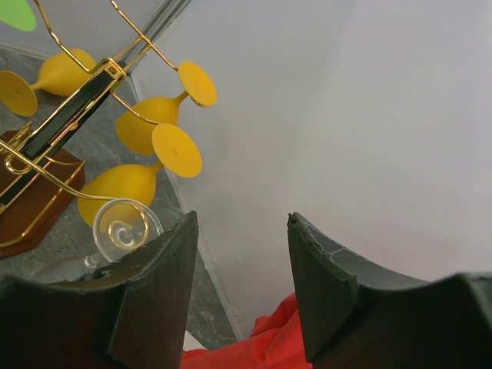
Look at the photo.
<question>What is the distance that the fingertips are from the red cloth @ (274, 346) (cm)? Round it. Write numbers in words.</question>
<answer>Twenty-five centimetres.</answer>
